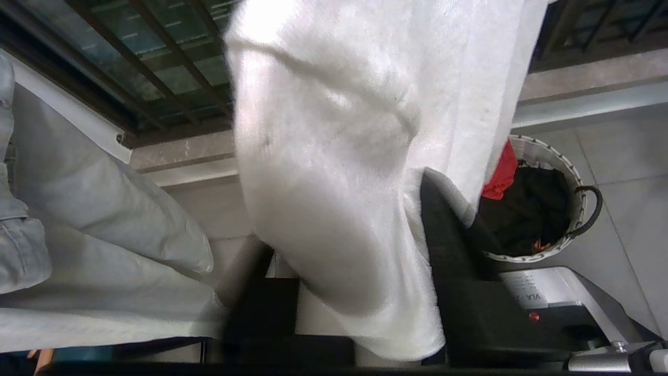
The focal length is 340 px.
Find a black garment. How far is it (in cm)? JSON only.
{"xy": [527, 217], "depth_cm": 89.0}
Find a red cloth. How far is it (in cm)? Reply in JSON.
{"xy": [502, 180], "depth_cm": 88.8}
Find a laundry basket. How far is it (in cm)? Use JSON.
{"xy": [534, 152], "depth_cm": 96.1}
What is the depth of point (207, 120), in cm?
119.9
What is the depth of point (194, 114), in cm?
117.7
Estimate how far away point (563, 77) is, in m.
1.02
